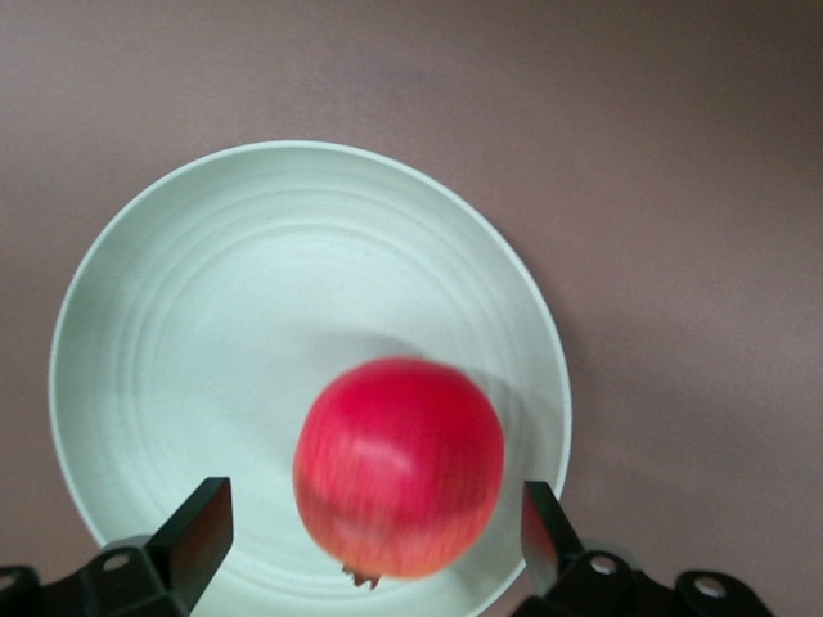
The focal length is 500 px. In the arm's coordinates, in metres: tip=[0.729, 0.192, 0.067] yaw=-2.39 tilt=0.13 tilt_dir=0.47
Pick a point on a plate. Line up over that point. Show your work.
Plate: at (257, 309)
Spot straight below the gripper: (382, 491)
Gap right in the image ≈ -0.070 m
Gap up in the image ≈ 0.056 m
Image right, in the arm's axes = (cos(yaw), sin(yaw)) = (cos(-2.39), sin(-2.39)) = (-0.731, -0.683)
Image up, in the arm's axes = (-sin(yaw), cos(yaw)) = (0.683, -0.731)
Move = gap right × image right + gap up × image up = -0.070 × (-0.731, -0.683) + 0.056 × (0.683, -0.731) = (0.089, 0.007) m
New position = tip + move = (0.729, 0.192) + (0.089, 0.007) = (0.818, 0.199) m
Length of the move = √(0.089² + 0.007²) = 0.089 m
Lined up before the move (within 0.02 m)? 0.089 ≥ 0.02, so no
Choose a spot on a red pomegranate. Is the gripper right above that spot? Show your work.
Red pomegranate: at (400, 465)
Spot straight below the gripper: (382, 491)
Gap right in the image ≈ 0.007 m
Gap up in the image ≈ 0.011 m
Image right, in the arm's axes = (cos(yaw), sin(yaw)) = (cos(-2.39), sin(-2.39)) = (-0.731, -0.683)
Image up, in the arm's axes = (-sin(yaw), cos(yaw)) = (0.683, -0.731)
Move = gap right × image right + gap up × image up = 0.007 × (-0.731, -0.683) + 0.011 × (0.683, -0.731) = (0.002, -0.013) m
New position = tip + move = (0.729, 0.192) + (0.002, -0.013) = (0.731, 0.179) m
Length of the move = √(0.002² + (-0.013)²) = 0.013 m
Lined up (within 0.02 m)? 0.013 < 0.02, so yes
